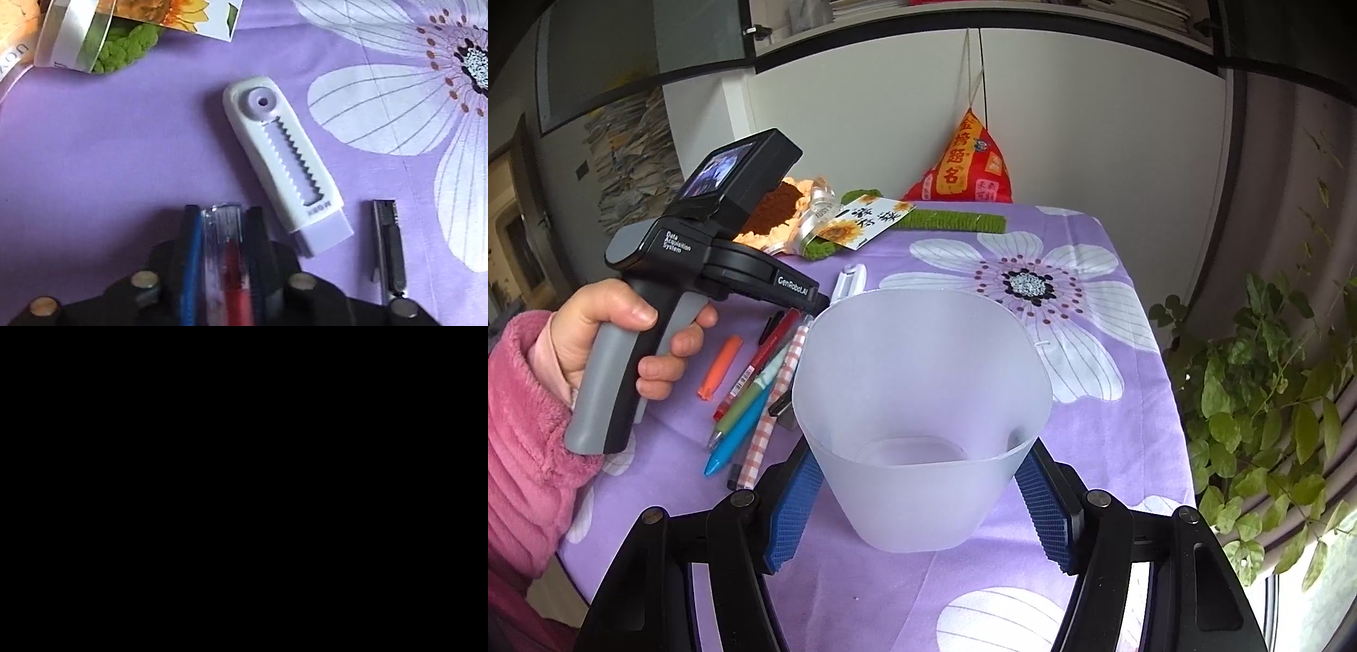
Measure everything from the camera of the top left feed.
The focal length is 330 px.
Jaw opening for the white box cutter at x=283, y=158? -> 2.5 cm
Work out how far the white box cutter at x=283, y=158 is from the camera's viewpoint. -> 12.4 cm
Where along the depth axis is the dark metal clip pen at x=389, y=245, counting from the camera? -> 11.4 cm
